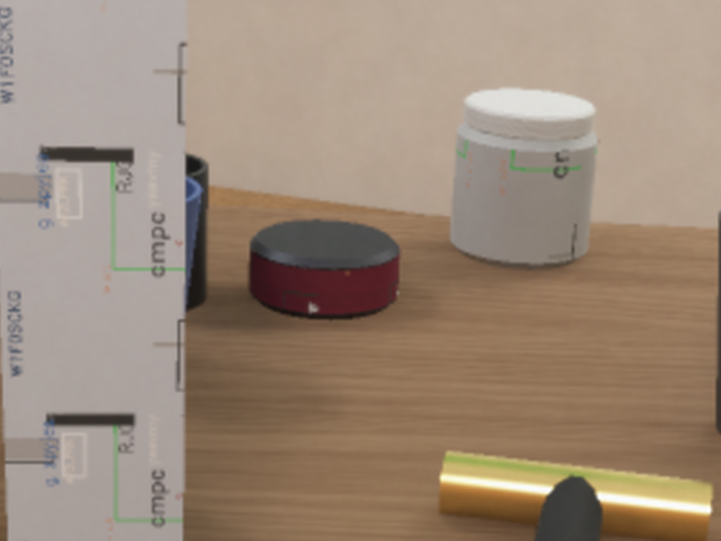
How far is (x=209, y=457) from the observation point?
743mm

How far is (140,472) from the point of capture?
492 millimetres

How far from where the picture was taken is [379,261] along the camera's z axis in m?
0.92

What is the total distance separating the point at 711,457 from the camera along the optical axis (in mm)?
767

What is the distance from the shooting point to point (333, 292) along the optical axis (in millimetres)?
915

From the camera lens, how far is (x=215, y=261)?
3.332 ft

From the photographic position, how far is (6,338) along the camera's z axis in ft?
1.56
